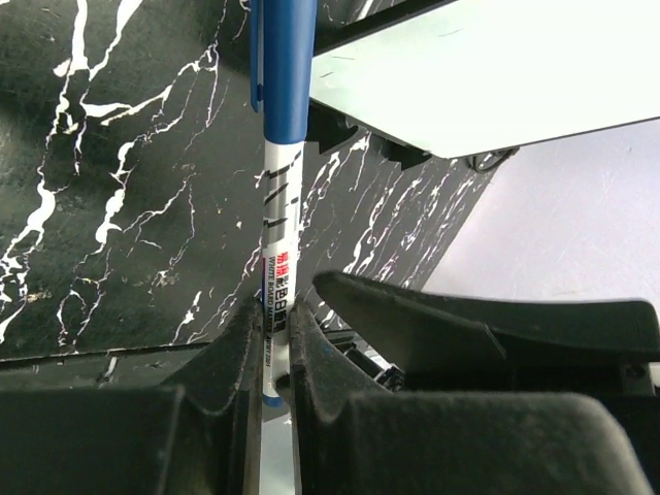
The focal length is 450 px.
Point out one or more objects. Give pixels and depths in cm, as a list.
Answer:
- blue cap [285, 62]: 9.9 cm
- marker [277, 222]: 12.3 cm

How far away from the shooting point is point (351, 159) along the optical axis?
36.6cm

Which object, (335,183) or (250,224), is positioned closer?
(250,224)

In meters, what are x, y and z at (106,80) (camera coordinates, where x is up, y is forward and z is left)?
(0.067, 0.169, 0.089)

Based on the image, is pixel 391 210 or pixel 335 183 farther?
pixel 391 210

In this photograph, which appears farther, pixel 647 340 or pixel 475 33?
pixel 475 33

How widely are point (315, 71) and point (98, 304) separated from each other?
163mm

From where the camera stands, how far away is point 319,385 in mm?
76

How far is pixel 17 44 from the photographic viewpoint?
13.8 cm

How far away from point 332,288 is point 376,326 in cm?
2.6

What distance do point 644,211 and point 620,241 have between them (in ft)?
0.186

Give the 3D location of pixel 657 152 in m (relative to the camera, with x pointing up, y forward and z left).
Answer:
(0.150, 0.754, -0.512)

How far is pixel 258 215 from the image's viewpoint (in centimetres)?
30.2

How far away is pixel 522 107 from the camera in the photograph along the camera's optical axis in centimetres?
31.3

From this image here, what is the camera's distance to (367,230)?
18.64 inches

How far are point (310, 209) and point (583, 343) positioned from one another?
225 millimetres

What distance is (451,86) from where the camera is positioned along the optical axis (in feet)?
0.825

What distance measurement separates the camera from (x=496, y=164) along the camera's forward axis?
75.4cm
